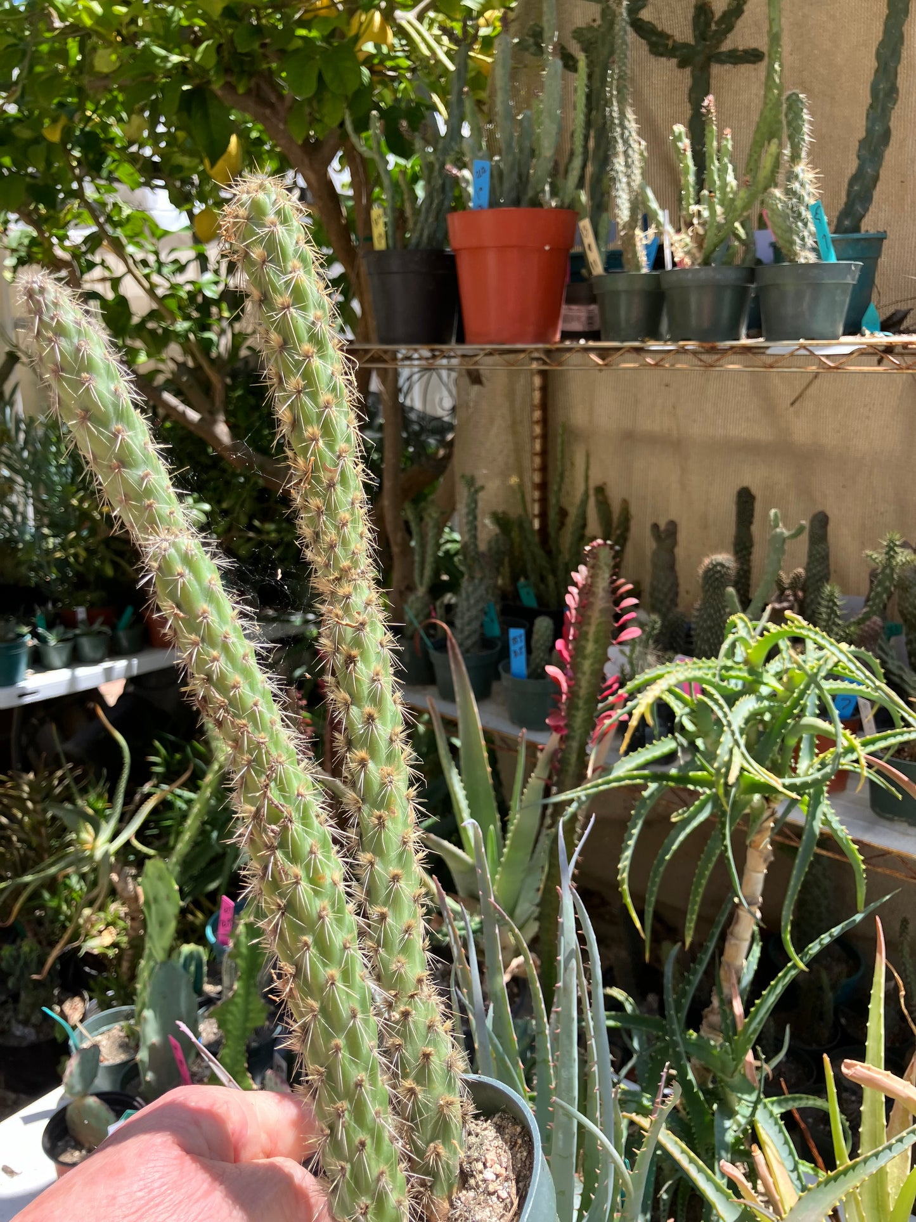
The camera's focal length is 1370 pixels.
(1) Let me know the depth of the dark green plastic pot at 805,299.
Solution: about 1.82 metres
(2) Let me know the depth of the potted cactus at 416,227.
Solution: about 2.25 metres
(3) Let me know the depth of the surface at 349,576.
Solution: about 1.02 metres
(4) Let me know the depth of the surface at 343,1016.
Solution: about 1.01 metres
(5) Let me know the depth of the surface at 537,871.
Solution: about 1.84 metres
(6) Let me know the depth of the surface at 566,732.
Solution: about 1.75 metres
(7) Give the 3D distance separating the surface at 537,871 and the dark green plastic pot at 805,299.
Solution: about 0.84 metres
